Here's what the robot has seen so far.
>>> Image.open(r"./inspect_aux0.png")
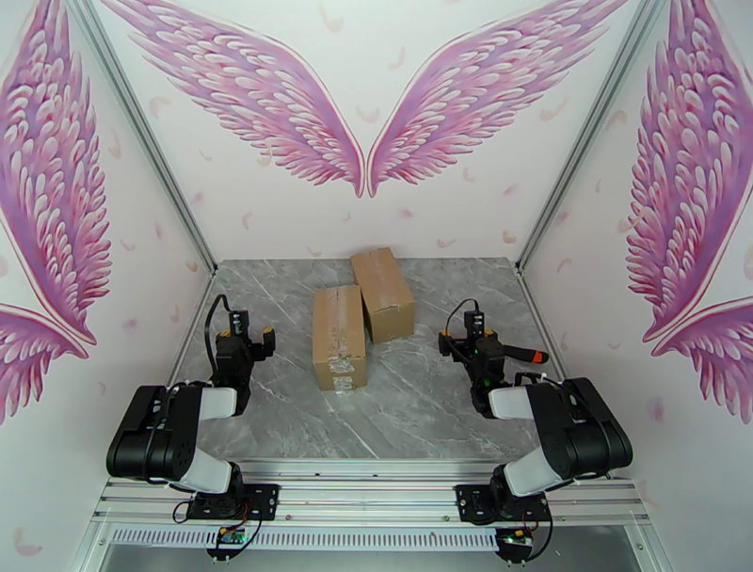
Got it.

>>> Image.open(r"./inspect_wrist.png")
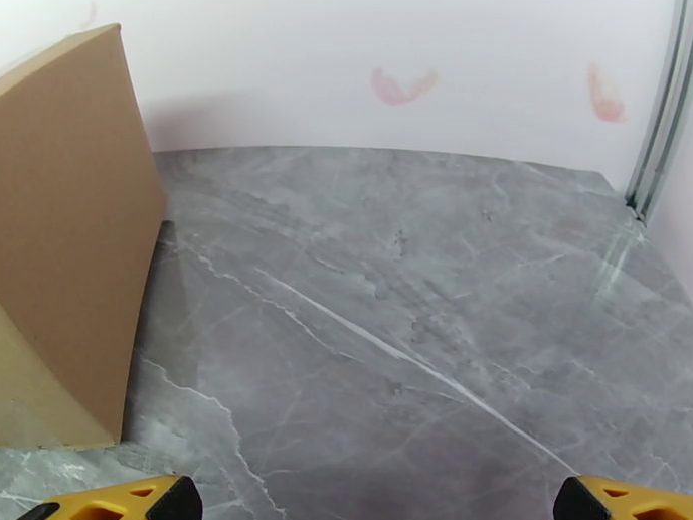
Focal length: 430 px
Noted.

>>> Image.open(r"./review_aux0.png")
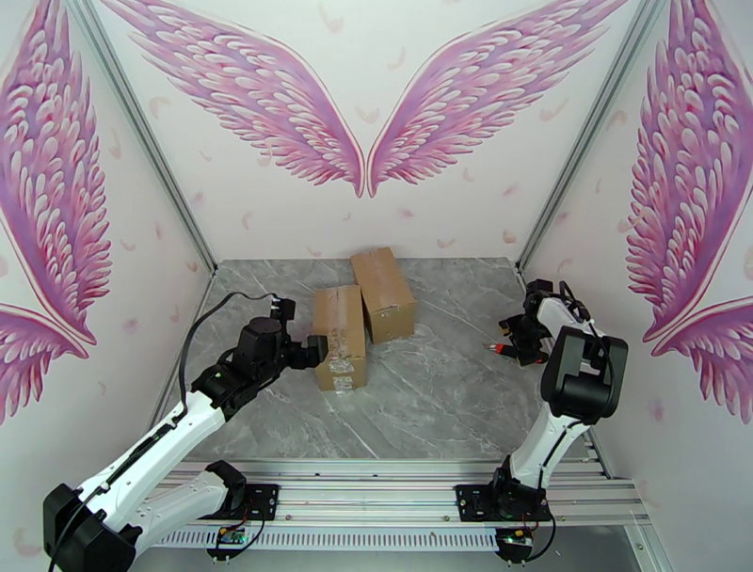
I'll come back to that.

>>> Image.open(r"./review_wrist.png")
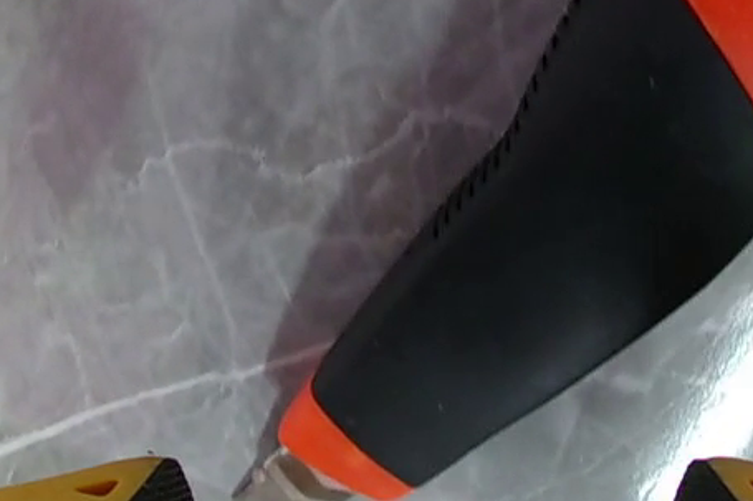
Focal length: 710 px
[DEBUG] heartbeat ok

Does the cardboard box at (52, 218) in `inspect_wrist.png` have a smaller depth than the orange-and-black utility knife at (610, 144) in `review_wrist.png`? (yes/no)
no
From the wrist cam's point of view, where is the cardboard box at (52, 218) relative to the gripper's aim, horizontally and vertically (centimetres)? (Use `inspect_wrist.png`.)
left by 14.6 centimeters, then up by 4.9 centimeters
